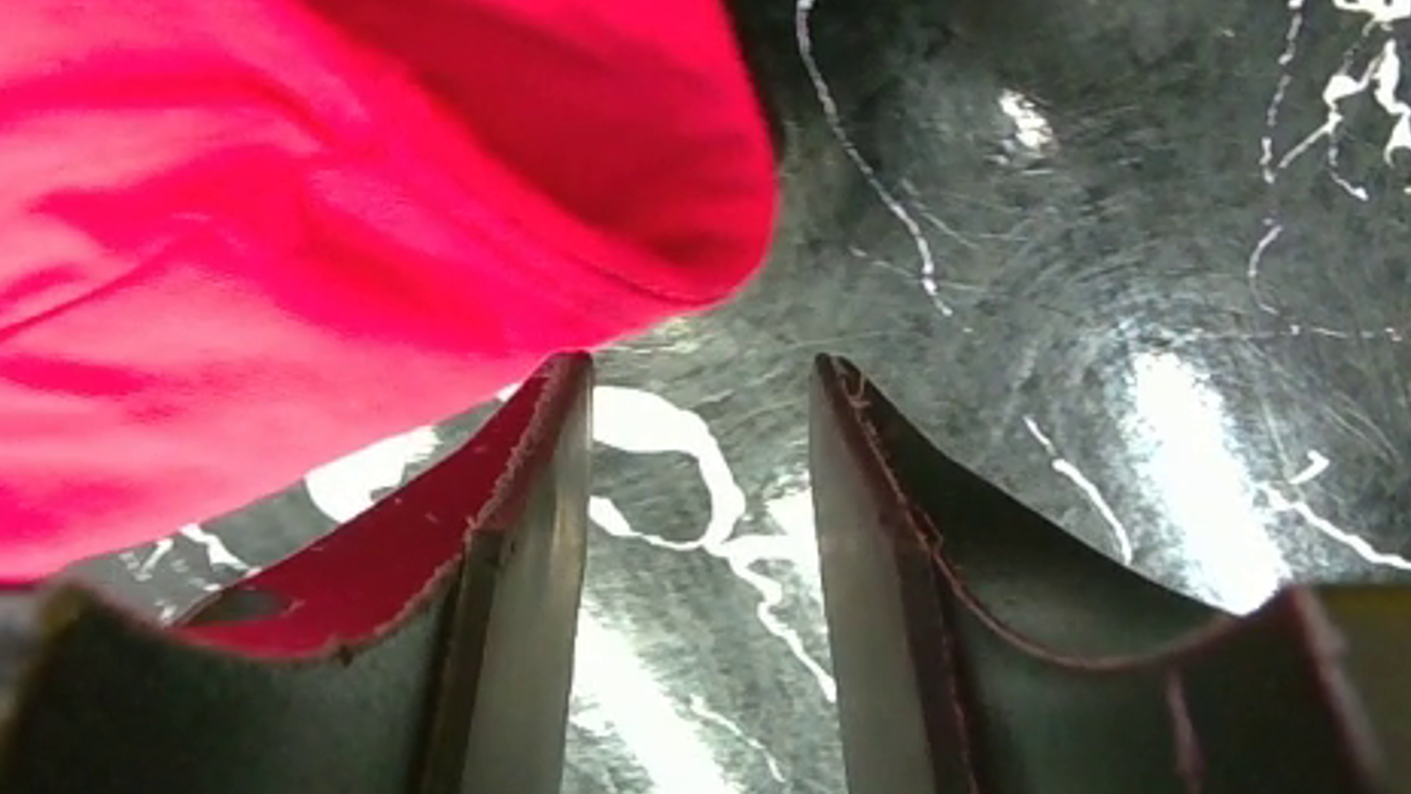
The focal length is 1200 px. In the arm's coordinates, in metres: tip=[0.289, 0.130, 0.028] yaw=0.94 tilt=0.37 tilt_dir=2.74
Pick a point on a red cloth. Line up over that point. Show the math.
Red cloth: pixel (235, 74)
Where the gripper would land: (712, 297)
Gap right in the image ≈ -0.055 m
Gap up in the image ≈ 0.038 m
Image right, in the arm's axes = (cos(yaw), sin(yaw)) = (cos(0.94), sin(0.94)) = (0.590, 0.808)
Image up, in the arm's axes = (-sin(yaw), cos(yaw)) = (-0.808, 0.590)
Move = gap right · image right + gap up · image up = -0.055 · (0.590, 0.808) + 0.038 · (-0.808, 0.590) = (-0.063, -0.022) m
Target = tip + move = (0.289, 0.130) + (-0.063, -0.022) = (0.226, 0.108) m
Distance to move = √((-0.063)² + (-0.022)²) = 0.067 m
Already lined up (within 0.02 m)? 0.067 ≥ 0.02, so no
